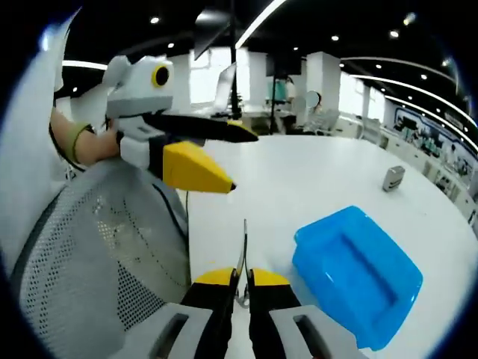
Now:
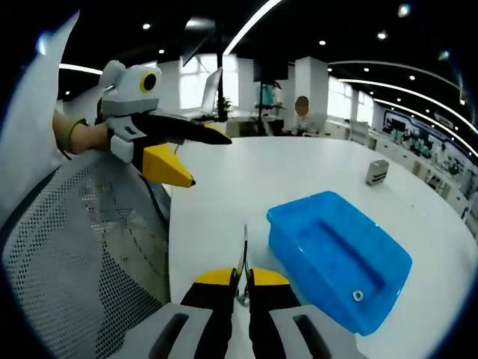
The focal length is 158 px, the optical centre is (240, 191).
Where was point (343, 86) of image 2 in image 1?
[355, 82]
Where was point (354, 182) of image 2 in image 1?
[370, 188]
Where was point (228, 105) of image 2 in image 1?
[240, 100]
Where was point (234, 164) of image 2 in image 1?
[251, 166]
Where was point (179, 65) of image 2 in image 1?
[190, 59]
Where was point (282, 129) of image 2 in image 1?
[294, 124]
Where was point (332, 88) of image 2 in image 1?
[344, 84]
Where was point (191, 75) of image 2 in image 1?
[202, 69]
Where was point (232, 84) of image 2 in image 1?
[244, 78]
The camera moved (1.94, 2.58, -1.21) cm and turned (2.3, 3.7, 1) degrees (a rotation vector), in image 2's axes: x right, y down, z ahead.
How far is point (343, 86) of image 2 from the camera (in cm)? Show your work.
In image 1: (355, 82)
Lens distortion: too large to triangulate
Depth by eye ≈ 356.9 cm
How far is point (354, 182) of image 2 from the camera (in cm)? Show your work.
In image 1: (370, 188)
Lens distortion: too large to triangulate
Depth by eye ≈ 34.7 cm
